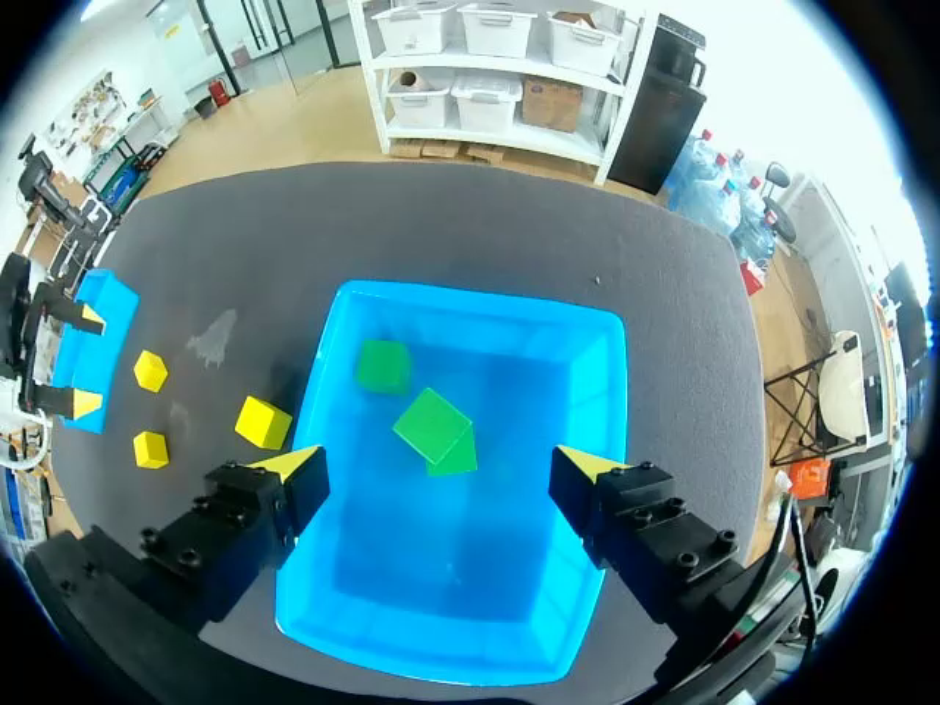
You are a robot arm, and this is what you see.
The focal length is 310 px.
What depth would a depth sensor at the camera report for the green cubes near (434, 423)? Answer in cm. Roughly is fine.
15 cm
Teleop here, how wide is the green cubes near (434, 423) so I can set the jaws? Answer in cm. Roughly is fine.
3 cm
